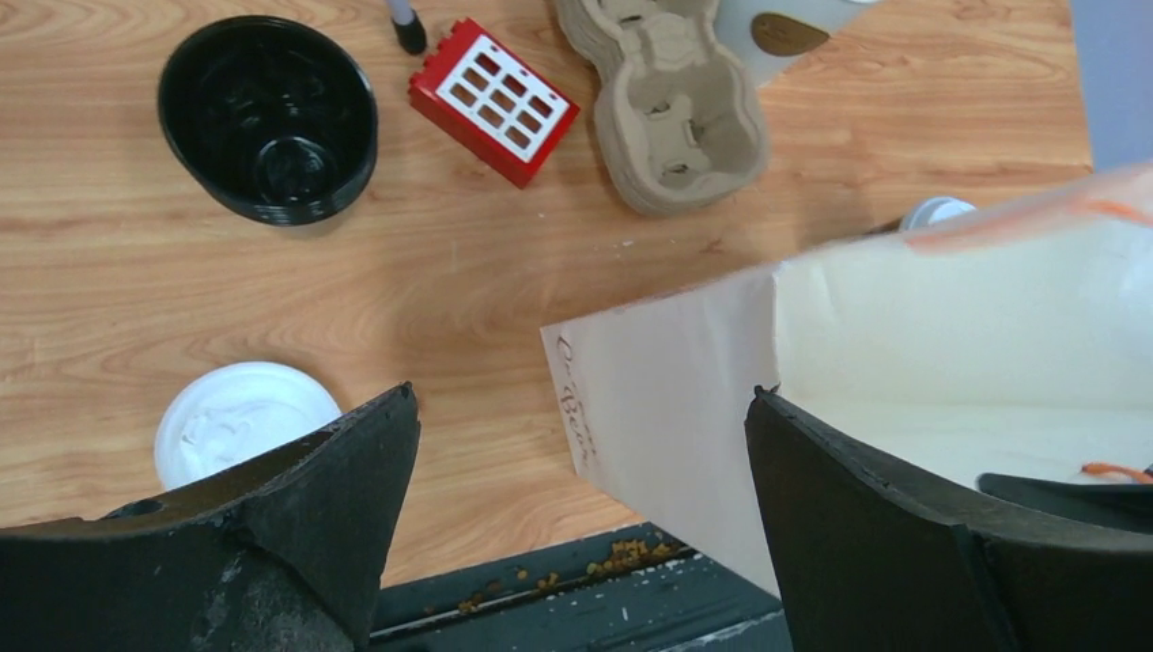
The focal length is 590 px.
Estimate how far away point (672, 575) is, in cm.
44.7
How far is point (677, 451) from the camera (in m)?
0.251
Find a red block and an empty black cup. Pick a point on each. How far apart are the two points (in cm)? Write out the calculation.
Red block: pixel (492, 98), depth ≈ 38.9 cm
Empty black cup: pixel (268, 117), depth ≈ 32.3 cm
Offset in the image plane ≈ 12.0 cm
Depth offset = 38.9 - 32.3 = 6.6 cm
Straight-line distance = sqrt(offset in the image plane^2 + depth offset^2) = sqrt(12.0^2 + 6.6^2) = 13.7 cm
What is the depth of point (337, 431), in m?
0.108
